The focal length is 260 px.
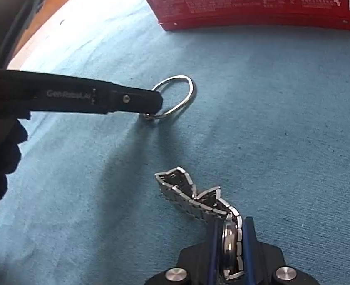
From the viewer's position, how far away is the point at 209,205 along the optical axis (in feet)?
0.46

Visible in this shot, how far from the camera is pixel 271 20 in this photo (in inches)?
8.21

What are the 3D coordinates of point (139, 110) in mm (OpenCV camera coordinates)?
(-28, -25, 195)

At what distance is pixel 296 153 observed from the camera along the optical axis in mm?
136

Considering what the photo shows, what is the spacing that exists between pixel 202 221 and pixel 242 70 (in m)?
0.12

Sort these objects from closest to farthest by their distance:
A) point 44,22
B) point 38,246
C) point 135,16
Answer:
point 38,246 < point 135,16 < point 44,22

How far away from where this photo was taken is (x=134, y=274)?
14.8 cm

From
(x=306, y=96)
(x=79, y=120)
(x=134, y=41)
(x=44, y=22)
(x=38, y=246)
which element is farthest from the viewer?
(x=44, y=22)

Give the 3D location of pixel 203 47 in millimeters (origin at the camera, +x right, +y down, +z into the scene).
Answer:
(25, -93, 239)

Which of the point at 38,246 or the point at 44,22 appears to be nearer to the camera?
the point at 38,246

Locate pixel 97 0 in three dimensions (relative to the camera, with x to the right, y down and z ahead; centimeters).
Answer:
(-25.6, -42.5, 67.0)

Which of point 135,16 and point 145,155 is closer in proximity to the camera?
point 145,155

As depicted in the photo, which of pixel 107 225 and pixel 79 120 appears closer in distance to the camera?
pixel 107 225

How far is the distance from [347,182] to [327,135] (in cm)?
3.3

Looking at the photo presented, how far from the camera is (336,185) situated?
0.12m

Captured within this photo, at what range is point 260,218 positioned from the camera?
12.8cm

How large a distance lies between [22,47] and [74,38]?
3.549 ft

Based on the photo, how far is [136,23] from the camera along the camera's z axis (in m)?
0.36

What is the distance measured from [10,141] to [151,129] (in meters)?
0.11

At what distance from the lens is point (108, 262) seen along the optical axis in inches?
6.41

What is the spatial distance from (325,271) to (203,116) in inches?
5.19

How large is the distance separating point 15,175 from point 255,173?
0.33 meters

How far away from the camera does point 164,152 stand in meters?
0.19
